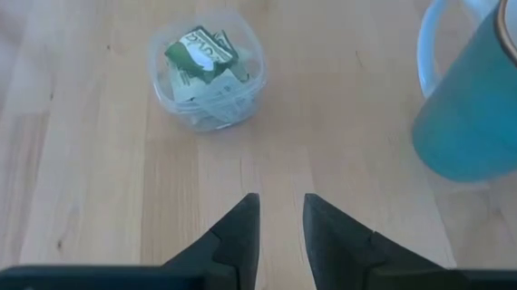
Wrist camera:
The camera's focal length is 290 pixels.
<question>Quick one: is the mug leftward of the tool tip? (Y/N)</question>
<answer>N</answer>
<question>Distance from the jaw tips to the mug along the approach axis? A rough figure will do. Tell me briefly.</question>
<answer>Roughly 80 mm.</answer>
<question>What vertical correction in the tool frame aligns the tool tip with the mug? A rough figure will do. Answer in a sentence.</question>
<answer>That's 15 mm up, gripper frame.</answer>
